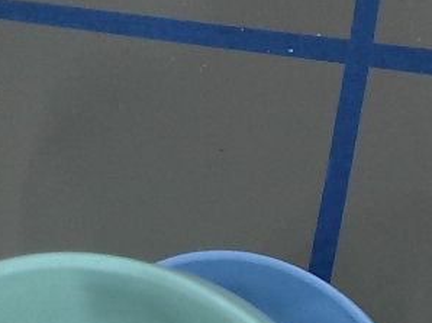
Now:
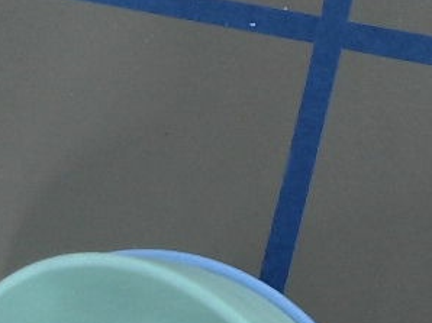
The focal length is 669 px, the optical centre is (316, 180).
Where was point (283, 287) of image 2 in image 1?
[329, 277]
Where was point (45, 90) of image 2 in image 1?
[117, 117]
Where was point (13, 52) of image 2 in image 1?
[88, 86]
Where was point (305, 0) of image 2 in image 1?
[335, 27]
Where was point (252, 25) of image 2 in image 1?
[291, 51]
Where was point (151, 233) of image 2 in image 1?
[214, 236]
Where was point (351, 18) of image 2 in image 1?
[376, 39]
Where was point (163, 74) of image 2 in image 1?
[216, 98]
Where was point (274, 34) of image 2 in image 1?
[310, 57]
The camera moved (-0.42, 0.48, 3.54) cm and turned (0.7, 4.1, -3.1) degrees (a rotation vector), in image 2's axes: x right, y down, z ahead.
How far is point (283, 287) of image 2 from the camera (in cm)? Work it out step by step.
In image 1: (329, 277)
Lens distortion: small
Without the rotation = (329, 277) rotated by (-0.7, -4.1, 3.1) degrees = (276, 285)
Parallax in x = 276 - 283 = -7 px, too small to triangulate
Estimated depth ≈ 23.4 cm
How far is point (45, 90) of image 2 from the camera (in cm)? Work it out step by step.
In image 1: (117, 117)
Lens distortion: small
Without the rotation = (117, 117) rotated by (-0.7, -4.1, 3.1) degrees = (68, 112)
Parallax in x = 68 - 45 = 23 px
Pixels from centre = 68 - 316 = -248 px
Depth = (focal length · move right - pixels from centre · move ahead) / parallax = (669 · (-0.42) - (-248) · 3.54) / 23 = (-280.98 - (-877.92)) / 23 = 596.94 / 23 = 26.0 cm
